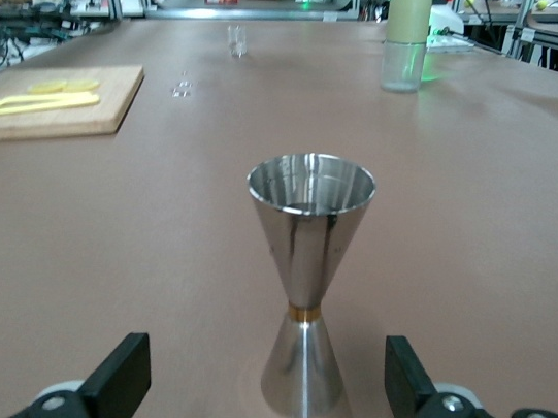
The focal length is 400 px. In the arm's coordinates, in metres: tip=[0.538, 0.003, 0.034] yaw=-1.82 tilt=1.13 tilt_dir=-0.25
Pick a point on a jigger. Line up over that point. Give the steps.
Jigger: at (309, 238)
Going straight down, the gripper lands at: (273, 409)
Error right in the image ≈ 0.017 m
Error up in the image ≈ 0.007 m
Image right, in the arm's axes = (cos(yaw), sin(yaw)) = (cos(-1.82), sin(-1.82)) = (-0.247, -0.969)
Image up, in the arm's axes = (-sin(yaw), cos(yaw)) = (0.969, -0.247)
Move = error right * image right + error up * image up = 0.017 * (-0.247, -0.969) + 0.007 * (0.969, -0.247) = (0.003, -0.018) m
New position = tip + move = (0.538, 0.003) + (0.003, -0.018) = (0.541, -0.015) m
Length of the move = sqrt(0.003^2 + (-0.018)^2) = 0.018 m
Lined up before moving (within 0.02 m)? 0.018 < 0.02, so yes
